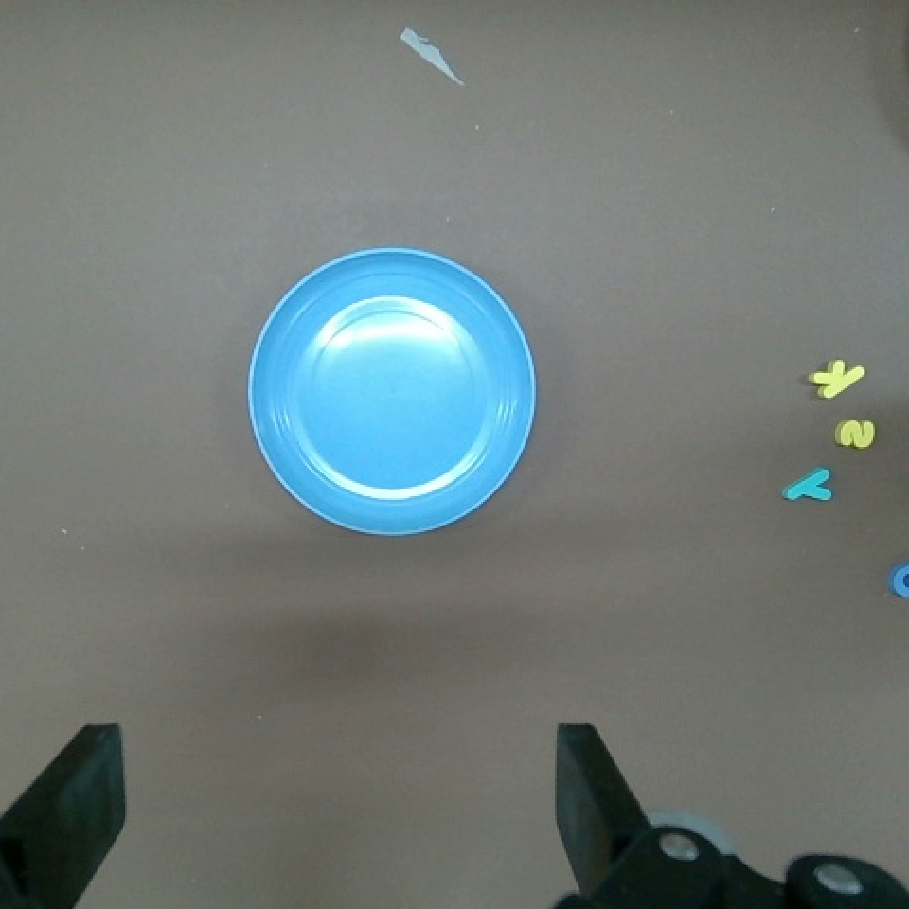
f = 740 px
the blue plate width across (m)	0.20
